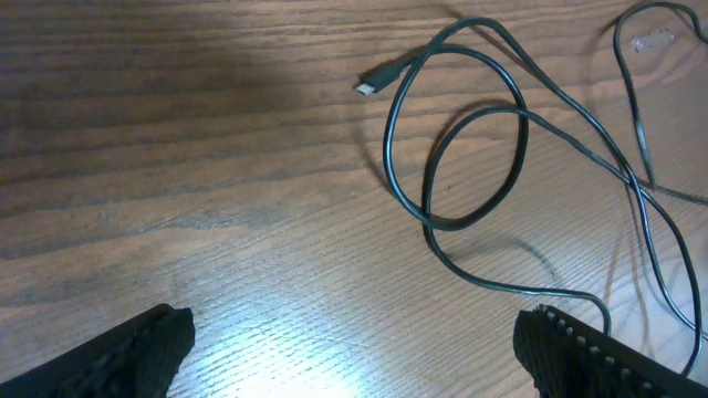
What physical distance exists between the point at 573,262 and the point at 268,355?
24.9cm

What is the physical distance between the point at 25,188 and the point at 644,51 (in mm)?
484

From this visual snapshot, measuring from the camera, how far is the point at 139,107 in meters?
0.158

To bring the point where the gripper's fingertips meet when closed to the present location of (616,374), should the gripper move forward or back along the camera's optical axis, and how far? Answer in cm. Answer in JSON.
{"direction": "back", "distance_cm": 2.9}

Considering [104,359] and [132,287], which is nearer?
[104,359]

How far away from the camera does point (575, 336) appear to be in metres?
0.078

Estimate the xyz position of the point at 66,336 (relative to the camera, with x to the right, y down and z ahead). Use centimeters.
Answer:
(-11.8, 5.6, 14.5)

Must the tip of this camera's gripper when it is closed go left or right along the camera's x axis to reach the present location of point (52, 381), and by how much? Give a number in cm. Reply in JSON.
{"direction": "left", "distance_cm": 4.9}

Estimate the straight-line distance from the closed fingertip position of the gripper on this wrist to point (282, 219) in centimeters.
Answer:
10.1

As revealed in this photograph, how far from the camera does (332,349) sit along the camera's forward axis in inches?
7.70

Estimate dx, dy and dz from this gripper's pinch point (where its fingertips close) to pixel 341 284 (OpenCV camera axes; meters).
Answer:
(-0.008, 0.014, 0.104)

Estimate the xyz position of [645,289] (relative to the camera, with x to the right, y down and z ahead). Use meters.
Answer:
(0.275, 0.086, 0.339)

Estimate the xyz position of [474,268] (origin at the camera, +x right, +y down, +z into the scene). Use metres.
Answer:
(0.079, 0.047, 0.243)

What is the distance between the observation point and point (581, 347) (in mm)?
76

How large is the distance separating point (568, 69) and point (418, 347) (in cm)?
25.3

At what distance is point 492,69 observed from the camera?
25.5cm

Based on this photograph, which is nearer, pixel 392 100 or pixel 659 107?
pixel 392 100

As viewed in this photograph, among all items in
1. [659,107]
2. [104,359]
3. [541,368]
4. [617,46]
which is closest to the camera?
[104,359]

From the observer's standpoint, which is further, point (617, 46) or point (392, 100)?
point (617, 46)

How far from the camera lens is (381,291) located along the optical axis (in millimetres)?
210

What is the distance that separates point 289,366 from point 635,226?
1.108 ft

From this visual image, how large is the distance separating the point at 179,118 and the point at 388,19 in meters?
0.135

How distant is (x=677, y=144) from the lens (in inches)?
14.72

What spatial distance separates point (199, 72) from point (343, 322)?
0.486 ft

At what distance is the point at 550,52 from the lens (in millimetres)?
286

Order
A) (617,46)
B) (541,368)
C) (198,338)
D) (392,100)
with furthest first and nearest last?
(617,46)
(392,100)
(198,338)
(541,368)

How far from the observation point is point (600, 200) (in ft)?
1.017
